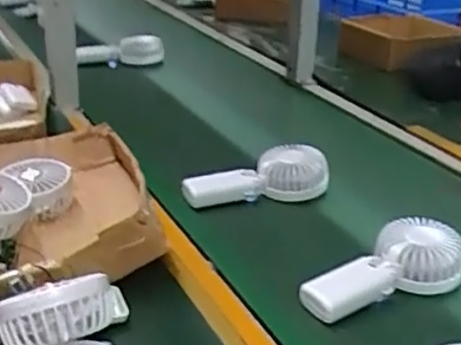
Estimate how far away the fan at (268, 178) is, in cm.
80.8
